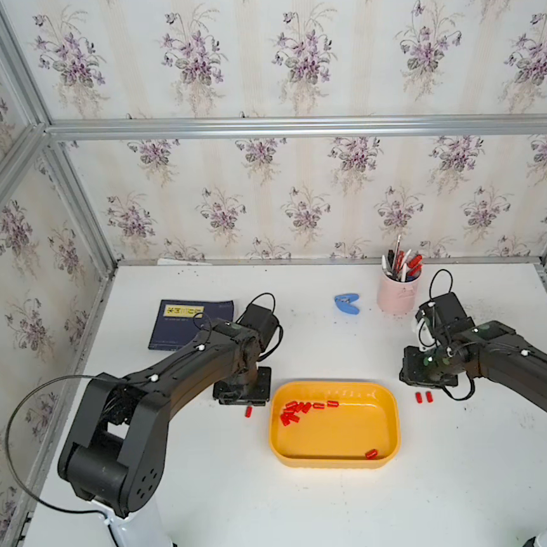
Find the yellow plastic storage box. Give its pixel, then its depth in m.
(314, 426), 0.932 m
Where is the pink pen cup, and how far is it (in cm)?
(394, 297), 106.8 cm
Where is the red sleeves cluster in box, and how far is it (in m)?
(289, 415), 0.945 m
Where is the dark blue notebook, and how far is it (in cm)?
(179, 323), 107.8 cm
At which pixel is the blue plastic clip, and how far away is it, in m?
(344, 301), 1.124 m
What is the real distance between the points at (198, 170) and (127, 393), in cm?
68.9
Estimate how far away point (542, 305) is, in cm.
115.3
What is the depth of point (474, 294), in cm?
118.8
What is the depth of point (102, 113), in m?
0.956
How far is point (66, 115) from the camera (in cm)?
94.7
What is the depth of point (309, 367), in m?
1.078
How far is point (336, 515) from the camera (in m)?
0.841
